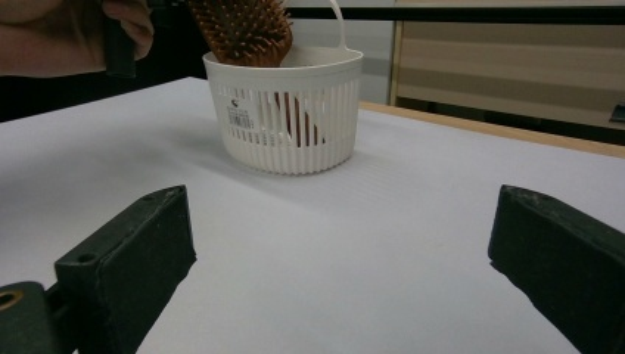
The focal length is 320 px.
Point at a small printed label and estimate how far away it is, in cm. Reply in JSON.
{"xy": [243, 117], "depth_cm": 28.5}
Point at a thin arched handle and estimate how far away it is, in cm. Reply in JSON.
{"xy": [339, 18], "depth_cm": 30.5}
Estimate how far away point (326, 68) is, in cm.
25.8
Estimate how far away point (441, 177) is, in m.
0.300
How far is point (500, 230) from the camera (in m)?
0.088
